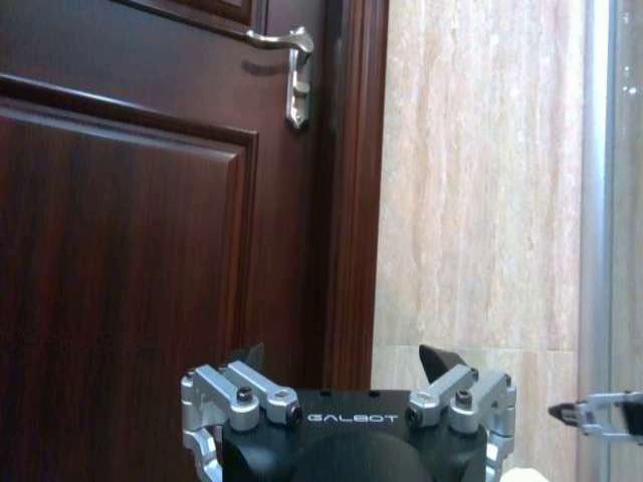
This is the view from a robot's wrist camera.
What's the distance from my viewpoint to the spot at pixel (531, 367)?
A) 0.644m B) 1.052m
A
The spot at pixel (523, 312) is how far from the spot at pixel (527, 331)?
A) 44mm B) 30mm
B
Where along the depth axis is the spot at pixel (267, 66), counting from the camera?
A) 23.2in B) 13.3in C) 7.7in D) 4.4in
A
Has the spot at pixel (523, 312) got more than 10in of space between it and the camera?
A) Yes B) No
A
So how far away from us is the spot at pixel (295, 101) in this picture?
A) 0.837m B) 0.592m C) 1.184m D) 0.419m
B
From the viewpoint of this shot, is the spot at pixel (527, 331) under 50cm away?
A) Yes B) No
B
